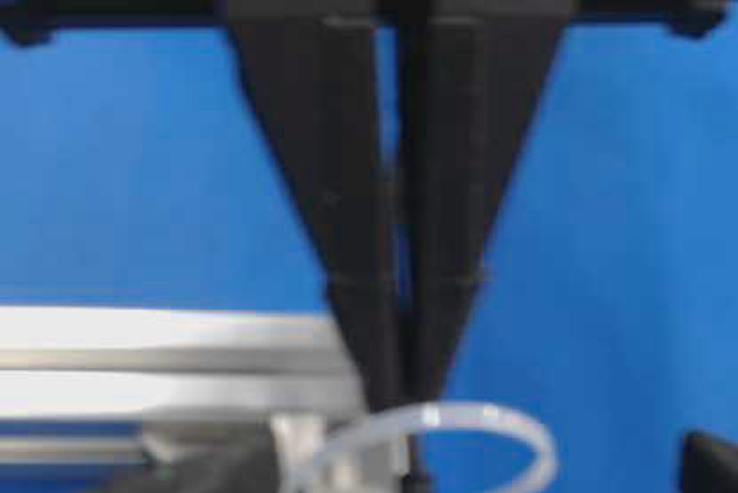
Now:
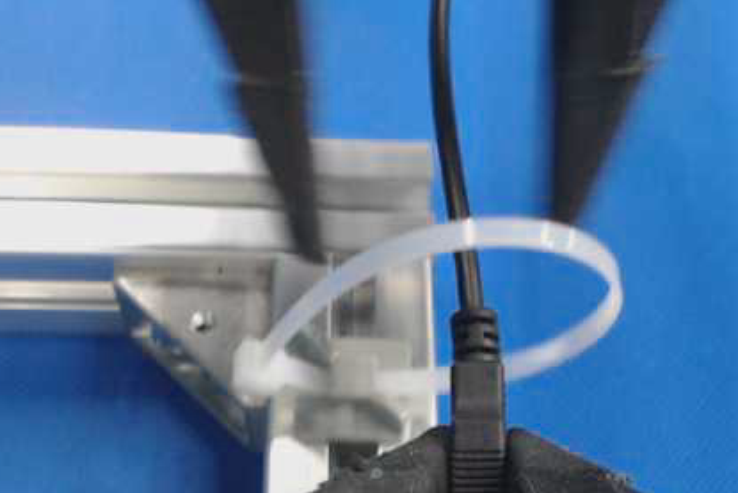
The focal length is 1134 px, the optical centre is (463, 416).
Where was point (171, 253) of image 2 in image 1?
[185, 416]
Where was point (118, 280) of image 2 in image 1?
[143, 435]
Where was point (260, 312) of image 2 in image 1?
hidden
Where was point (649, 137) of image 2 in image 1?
[592, 297]
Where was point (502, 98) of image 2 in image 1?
hidden
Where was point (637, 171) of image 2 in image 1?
[581, 328]
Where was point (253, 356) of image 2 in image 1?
out of view
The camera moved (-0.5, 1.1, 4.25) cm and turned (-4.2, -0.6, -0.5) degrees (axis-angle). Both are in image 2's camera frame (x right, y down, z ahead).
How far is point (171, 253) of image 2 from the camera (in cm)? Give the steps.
In image 1: (185, 416)
Lens distortion: small
Corrected for the turn = (185, 416) rotated by (4.2, 0.6, 0.5) degrees = (197, 330)
Shift in y = 330 − 253 = 77 px
Pixels from centre = 330 − 416 = -86 px
Depth = (focal length × move down − pixels from centre × move ahead) / shift = (1134 × 1.1 − (-86) × 4.25) / 77 = (1247.4 − (-365.5)) / 77 = 1612.9 / 77 = 20.9 cm
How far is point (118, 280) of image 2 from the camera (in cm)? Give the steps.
In image 1: (143, 435)
Lens distortion: small
Corrected for the turn = (143, 435) rotated by (4.2, 0.6, 0.5) degrees = (156, 349)
Shift in y = 349 − 280 = 69 px
Pixels from centre = 349 − 416 = -67 px
Depth = (focal length × move down − pixels from centre × move ahead) / shift = (1134 × 1.1 − (-67) × 4.25) / 69 = (1247.4 − (-284.75)) / 69 = 1532.15 / 69 = 22.2 cm
